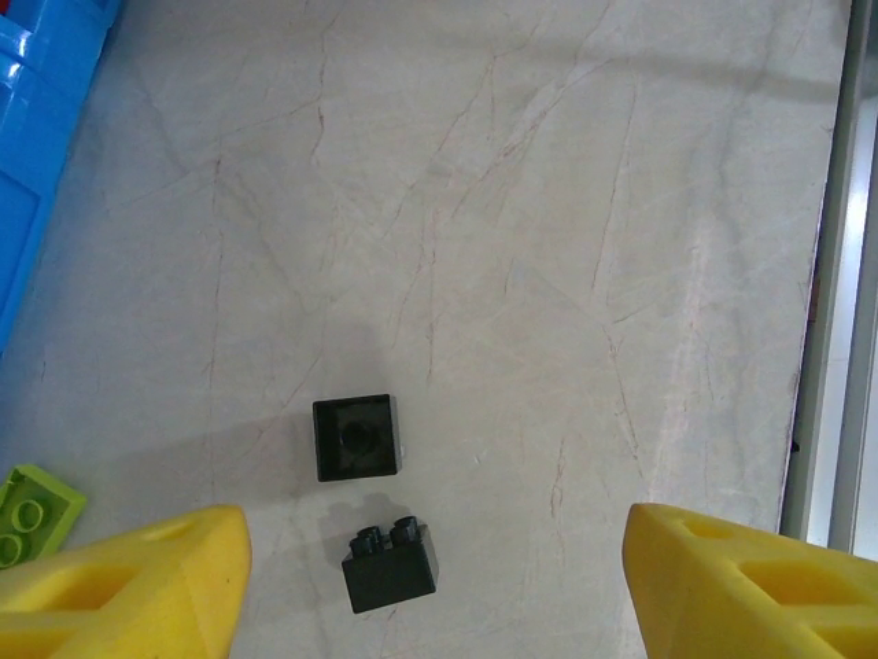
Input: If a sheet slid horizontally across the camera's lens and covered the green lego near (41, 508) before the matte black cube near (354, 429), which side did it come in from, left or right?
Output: left
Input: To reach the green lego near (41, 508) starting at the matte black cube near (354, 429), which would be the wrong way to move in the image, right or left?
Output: right
